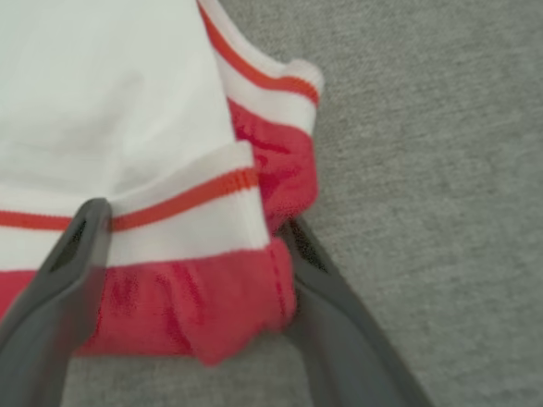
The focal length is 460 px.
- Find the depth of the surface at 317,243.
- About 92 mm
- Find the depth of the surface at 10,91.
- About 111 mm
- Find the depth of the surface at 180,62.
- About 113 mm
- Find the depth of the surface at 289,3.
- About 129 mm
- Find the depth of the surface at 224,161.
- About 97 mm
